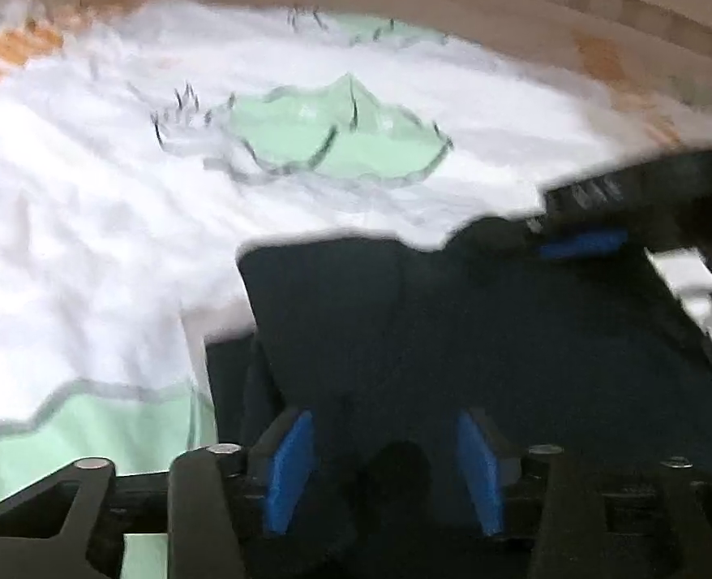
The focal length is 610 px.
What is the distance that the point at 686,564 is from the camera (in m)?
0.062

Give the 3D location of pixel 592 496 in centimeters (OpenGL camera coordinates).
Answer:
(3.5, -3.1, -8.2)

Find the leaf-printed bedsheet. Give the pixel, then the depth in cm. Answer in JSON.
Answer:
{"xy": [30, 229], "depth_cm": 31.4}

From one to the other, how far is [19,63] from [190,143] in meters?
0.306

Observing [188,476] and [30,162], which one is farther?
[30,162]

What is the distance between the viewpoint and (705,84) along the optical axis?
100.5cm

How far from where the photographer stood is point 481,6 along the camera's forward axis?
3.488 feet

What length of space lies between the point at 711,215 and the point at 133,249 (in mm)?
282

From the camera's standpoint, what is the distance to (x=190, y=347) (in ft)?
0.862

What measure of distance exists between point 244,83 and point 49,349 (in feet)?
1.438

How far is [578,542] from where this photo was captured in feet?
0.235

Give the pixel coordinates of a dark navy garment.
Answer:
(476, 335)

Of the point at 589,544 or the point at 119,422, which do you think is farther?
the point at 119,422

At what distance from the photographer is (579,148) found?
0.621 metres

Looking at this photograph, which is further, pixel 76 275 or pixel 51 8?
pixel 51 8

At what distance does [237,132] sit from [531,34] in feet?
2.462

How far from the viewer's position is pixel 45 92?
0.491 meters

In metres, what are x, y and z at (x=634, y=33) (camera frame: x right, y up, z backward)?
(0.588, 0.546, -1.107)

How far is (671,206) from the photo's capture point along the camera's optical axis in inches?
7.36
